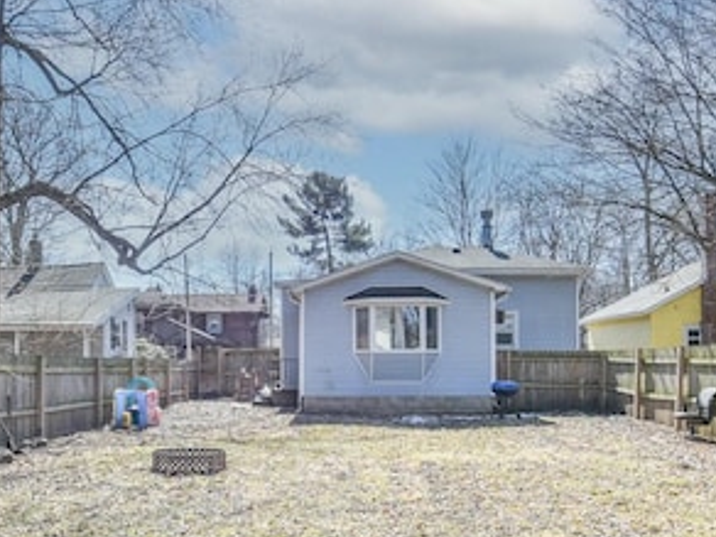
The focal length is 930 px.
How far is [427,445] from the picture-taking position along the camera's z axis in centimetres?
1357

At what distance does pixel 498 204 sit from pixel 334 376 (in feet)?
70.1

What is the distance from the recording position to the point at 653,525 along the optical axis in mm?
7089

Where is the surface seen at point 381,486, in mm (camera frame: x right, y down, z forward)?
(231, 2180, 9229)

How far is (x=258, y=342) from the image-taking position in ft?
160

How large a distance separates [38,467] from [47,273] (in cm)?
2139

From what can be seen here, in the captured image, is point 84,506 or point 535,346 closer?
point 84,506

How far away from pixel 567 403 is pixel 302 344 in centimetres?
619

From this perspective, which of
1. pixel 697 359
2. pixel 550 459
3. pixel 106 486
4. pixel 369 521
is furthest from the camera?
pixel 697 359

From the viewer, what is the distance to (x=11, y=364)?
13.0 metres

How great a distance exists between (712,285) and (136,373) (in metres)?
14.5

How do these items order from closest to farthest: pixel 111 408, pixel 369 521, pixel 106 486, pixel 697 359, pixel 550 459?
pixel 369 521, pixel 106 486, pixel 550 459, pixel 697 359, pixel 111 408

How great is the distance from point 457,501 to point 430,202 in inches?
1354

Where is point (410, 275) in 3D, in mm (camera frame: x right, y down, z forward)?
(1155, 165, 20444)

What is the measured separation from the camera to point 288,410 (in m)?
21.4

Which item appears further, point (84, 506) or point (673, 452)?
point (673, 452)

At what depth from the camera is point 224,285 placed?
15.0 meters

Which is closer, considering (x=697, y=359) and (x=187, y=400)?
(x=697, y=359)

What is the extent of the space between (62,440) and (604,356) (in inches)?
473

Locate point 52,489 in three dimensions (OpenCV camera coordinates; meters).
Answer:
(-3.08, 2.22, 9.25)

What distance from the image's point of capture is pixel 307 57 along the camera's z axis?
14001mm

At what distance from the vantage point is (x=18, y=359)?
1338cm

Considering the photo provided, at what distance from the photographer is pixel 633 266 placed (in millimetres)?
40112
